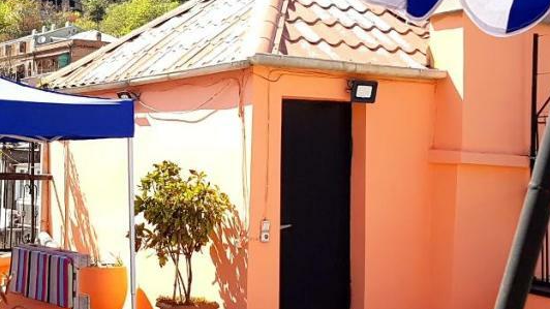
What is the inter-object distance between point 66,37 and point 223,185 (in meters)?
50.1

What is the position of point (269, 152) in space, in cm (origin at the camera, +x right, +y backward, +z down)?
(-6, -814, -2)

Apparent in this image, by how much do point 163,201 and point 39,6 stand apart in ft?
237

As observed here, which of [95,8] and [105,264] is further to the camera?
[95,8]

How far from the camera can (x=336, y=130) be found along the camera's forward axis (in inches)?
349

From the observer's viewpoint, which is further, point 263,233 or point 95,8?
point 95,8

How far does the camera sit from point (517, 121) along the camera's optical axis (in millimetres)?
9292

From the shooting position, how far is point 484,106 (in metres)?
9.05

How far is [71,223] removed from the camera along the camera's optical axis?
36.6 feet

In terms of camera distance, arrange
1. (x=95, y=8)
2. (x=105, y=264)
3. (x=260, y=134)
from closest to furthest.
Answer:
(x=260, y=134)
(x=105, y=264)
(x=95, y=8)

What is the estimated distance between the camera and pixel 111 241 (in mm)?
10129

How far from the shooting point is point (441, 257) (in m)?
9.05

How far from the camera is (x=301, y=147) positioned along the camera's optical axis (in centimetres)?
861

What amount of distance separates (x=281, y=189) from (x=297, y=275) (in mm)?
885

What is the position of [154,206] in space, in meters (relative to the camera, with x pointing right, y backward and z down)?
(-1.15, -8.18, 0.49)

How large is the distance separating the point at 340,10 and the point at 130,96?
2.54 m

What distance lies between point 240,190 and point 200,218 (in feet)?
1.52

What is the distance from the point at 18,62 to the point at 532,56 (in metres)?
50.9

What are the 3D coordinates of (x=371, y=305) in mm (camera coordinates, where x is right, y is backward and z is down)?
(952, -8784, 1505)

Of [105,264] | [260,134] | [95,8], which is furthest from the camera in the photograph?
[95,8]

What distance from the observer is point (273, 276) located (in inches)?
323

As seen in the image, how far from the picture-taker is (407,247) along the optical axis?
904cm
